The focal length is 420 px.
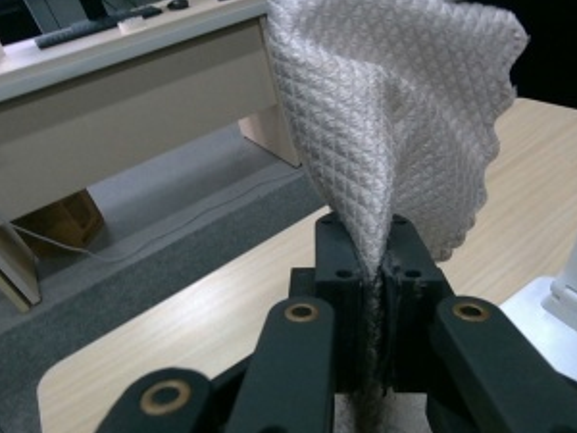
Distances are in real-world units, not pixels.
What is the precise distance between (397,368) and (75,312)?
162.6 centimetres

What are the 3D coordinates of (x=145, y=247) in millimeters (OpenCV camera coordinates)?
(-564, 123, 1719)

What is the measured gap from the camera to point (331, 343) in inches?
2.44

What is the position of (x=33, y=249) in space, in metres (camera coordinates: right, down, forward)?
(-1.012, 0.131, 1.762)

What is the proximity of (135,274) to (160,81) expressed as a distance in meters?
0.697

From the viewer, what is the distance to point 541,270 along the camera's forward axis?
396 millimetres

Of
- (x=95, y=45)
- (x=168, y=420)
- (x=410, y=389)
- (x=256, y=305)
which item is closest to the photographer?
(x=168, y=420)

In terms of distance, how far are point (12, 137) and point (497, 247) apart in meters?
1.396

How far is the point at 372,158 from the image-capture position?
92mm

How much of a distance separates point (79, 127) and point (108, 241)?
0.567 m

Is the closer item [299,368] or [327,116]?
[299,368]

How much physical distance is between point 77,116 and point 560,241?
1403mm

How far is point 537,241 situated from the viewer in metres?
0.427

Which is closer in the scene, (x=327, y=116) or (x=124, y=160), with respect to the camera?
(x=327, y=116)

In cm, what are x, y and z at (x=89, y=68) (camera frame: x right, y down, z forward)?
(-60.1, -45.1, 132.4)

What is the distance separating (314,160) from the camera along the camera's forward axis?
0.099 meters

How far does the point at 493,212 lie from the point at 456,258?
94 millimetres

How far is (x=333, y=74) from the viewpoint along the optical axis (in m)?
0.094

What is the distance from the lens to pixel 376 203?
0.091m

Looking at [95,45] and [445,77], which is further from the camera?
[95,45]

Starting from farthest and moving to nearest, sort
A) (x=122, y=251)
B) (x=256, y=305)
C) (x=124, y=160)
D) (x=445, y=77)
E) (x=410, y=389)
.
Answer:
1. (x=122, y=251)
2. (x=124, y=160)
3. (x=256, y=305)
4. (x=445, y=77)
5. (x=410, y=389)

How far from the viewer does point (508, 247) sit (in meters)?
0.431

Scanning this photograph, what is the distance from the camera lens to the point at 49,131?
53.68 inches
